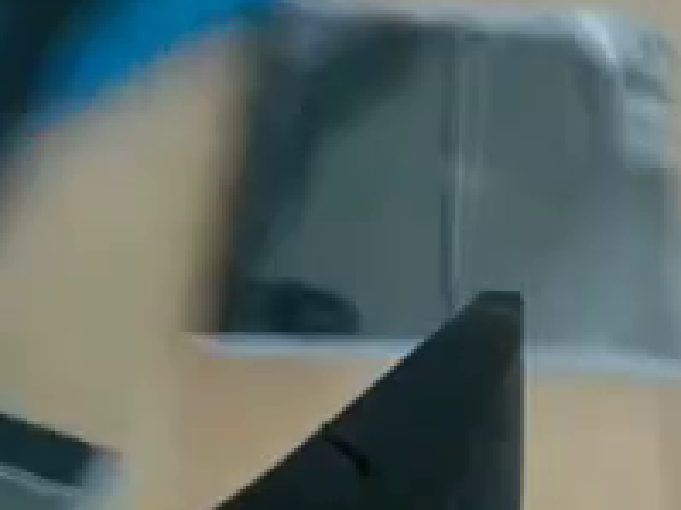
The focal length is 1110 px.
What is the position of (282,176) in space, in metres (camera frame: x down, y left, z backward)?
(-0.026, 0.017, -0.364)

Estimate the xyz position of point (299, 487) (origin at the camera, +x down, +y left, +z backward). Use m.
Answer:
(0.014, 0.002, -0.070)

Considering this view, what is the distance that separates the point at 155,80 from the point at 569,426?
7.02 inches

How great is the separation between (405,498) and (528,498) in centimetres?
25.8

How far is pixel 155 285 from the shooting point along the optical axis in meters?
0.35

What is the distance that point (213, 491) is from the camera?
0.32m

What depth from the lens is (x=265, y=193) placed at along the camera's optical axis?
14.27 inches

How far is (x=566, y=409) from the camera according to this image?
0.33 meters

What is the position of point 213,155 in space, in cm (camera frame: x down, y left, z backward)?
(-3.3, 3.9, -36.9)

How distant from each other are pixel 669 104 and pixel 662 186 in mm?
33

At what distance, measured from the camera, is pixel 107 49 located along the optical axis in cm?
37.0

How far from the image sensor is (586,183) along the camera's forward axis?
14.08 inches

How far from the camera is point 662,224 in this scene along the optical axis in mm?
349

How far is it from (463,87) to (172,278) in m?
0.12

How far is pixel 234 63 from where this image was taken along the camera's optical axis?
0.38 metres

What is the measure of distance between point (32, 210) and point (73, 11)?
0.414 feet

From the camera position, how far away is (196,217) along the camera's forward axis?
1.182ft

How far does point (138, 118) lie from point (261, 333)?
0.09 meters
